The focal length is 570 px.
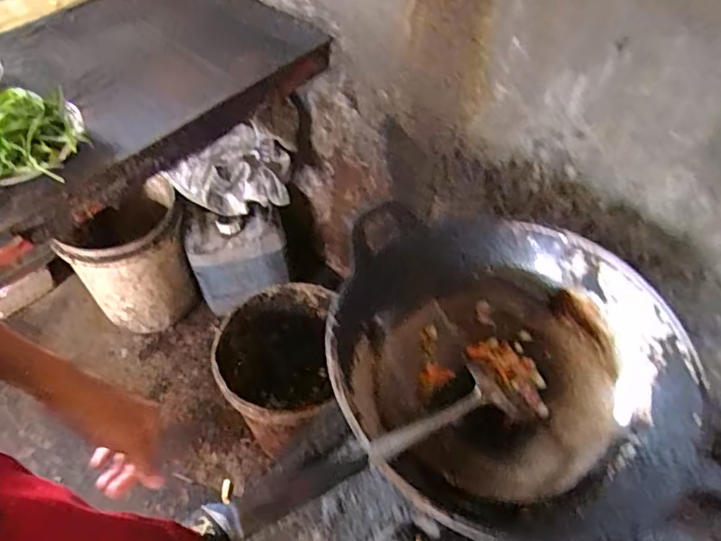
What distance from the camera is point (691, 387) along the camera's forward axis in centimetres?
69.4

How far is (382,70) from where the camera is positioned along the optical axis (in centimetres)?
116.4

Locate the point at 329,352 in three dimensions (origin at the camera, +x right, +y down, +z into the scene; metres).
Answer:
(-0.037, 0.097, 0.670)

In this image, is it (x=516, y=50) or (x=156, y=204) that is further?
(x=156, y=204)

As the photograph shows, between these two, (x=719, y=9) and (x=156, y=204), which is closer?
(x=719, y=9)

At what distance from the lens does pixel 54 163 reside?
2.819ft

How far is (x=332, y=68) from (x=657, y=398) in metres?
0.92

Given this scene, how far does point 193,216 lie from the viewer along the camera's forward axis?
4.902 ft

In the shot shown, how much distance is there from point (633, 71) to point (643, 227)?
10.34 inches

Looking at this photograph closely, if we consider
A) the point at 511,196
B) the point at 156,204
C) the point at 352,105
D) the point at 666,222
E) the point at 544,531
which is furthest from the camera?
the point at 156,204

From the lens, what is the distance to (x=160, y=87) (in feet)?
3.63

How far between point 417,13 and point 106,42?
665 mm

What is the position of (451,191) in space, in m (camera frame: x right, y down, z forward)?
(0.192, -0.165, 1.208)

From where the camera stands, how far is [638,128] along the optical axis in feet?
2.76

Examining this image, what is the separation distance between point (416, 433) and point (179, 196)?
1.09 m

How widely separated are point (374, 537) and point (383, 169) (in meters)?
0.84

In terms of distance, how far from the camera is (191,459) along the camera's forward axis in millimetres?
1438

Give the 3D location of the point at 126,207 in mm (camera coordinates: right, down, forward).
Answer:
(-702, -188, 1697)

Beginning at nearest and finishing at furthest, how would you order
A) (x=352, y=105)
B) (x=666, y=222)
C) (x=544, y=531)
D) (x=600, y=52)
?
(x=544, y=531), (x=600, y=52), (x=666, y=222), (x=352, y=105)

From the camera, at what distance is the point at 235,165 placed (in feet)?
4.33

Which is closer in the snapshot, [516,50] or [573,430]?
[573,430]

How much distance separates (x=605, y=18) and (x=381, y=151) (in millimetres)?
599

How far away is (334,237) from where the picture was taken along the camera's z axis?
67.14 inches
